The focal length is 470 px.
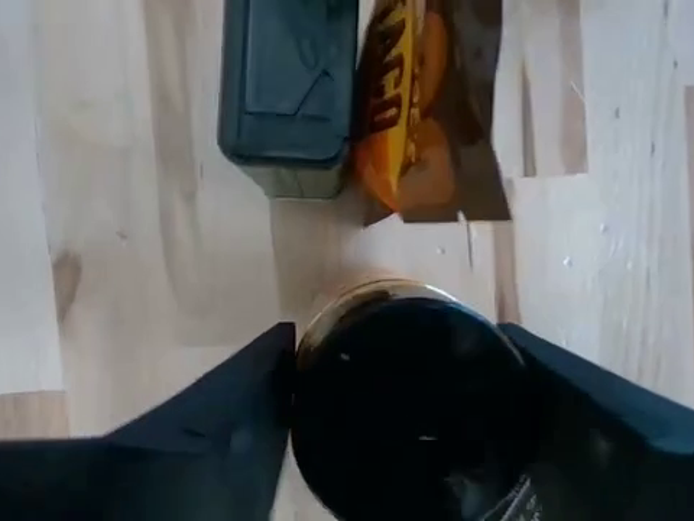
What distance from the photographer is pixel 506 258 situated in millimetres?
194

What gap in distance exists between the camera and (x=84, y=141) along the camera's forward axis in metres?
0.18

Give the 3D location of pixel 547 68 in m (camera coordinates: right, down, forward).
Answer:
(0.083, -0.080, 0.192)

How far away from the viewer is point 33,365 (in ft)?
0.61

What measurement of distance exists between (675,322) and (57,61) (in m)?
0.28

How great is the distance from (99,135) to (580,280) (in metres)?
0.21

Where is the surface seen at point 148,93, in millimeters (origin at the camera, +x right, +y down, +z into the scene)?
(-79, -66, 186)

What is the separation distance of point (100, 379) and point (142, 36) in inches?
5.42

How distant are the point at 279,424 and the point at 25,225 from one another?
6.23 inches

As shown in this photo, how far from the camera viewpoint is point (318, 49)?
0.354ft

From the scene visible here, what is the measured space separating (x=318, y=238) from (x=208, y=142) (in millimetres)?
58

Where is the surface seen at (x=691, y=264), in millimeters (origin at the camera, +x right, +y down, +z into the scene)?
(149, 2, 198)

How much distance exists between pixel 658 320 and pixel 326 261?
0.14m

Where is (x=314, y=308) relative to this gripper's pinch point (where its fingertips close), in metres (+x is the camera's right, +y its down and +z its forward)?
(-0.025, 0.001, 0.082)

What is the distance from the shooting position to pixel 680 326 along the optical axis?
0.20 m

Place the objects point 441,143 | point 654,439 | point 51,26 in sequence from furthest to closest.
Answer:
point 51,26
point 441,143
point 654,439

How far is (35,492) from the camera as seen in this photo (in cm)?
3.6

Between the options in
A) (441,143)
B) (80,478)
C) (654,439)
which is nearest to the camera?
(80,478)

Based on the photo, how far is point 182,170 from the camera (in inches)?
7.38

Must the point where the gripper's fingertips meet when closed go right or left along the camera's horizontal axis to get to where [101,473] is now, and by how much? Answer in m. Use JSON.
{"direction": "left", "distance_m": 0.032}

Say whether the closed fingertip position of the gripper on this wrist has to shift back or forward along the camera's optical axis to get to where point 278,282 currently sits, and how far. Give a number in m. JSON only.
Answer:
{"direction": "forward", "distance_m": 0.082}

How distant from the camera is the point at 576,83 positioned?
193mm

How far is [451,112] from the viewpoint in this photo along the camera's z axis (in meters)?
0.08

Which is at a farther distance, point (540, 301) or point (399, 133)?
point (540, 301)

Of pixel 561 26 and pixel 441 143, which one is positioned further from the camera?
pixel 561 26

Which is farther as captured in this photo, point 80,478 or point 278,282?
point 278,282

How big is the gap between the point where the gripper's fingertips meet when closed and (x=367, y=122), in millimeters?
57
